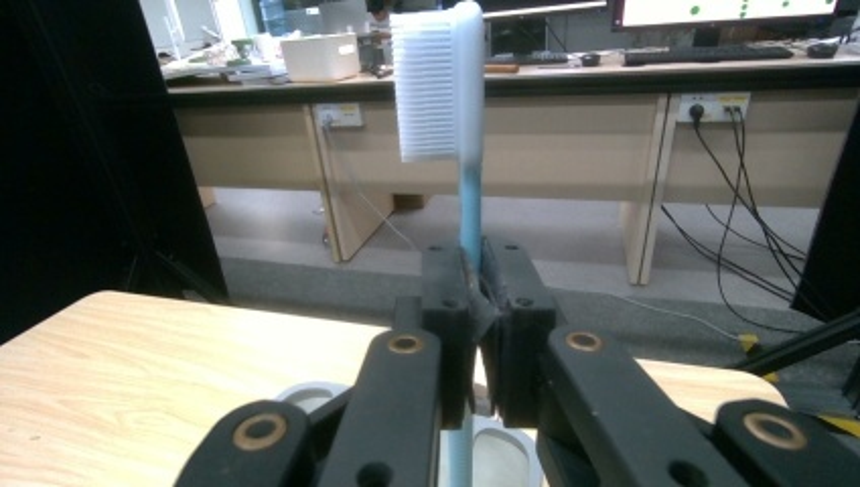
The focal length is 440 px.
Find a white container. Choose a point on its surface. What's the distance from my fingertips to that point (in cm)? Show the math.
Where the fingertips would meet: pixel (464, 277), depth ≈ 11.2 cm
White container: pixel (321, 55), depth ≈ 148.3 cm
Ahead = object depth - fingertip depth = 148.3 - 11.2 = 137.1 cm
Right of the fingertips ≈ -37.1 cm
Down from the fingertips ≈ -64.9 cm
Total distance = √(ahead² + right² + down²) = √(137.1² + (-37.1)² + (-64.9)²) = 156.2 cm
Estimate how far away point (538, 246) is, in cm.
191.6
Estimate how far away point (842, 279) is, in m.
1.070
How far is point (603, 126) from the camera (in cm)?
135.3
